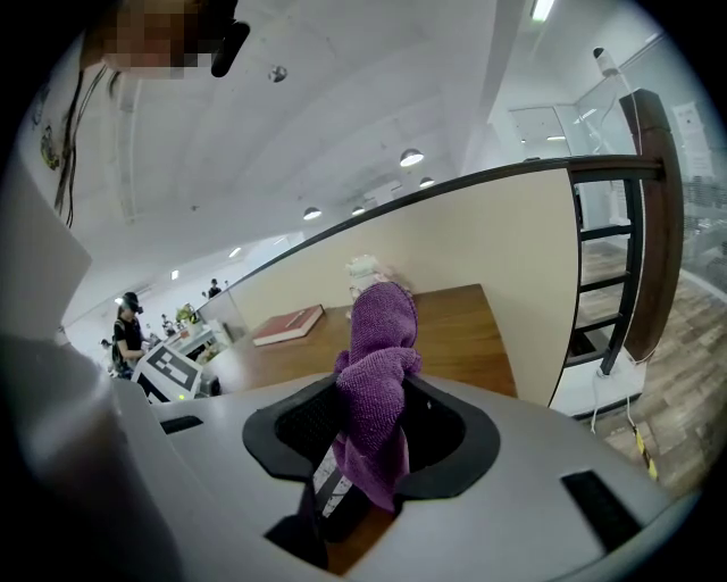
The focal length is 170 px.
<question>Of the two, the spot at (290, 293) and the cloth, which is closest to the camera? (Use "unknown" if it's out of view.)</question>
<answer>the cloth</answer>
